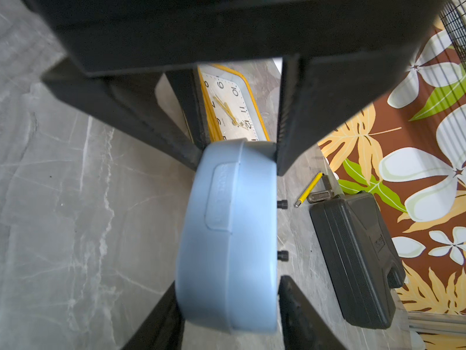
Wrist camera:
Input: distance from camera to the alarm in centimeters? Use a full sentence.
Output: From the lens, the alarm is about 7.3 cm away.
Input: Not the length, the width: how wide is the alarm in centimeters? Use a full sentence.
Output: A gripper closing on the alarm needs an opening of about 3.7 cm.
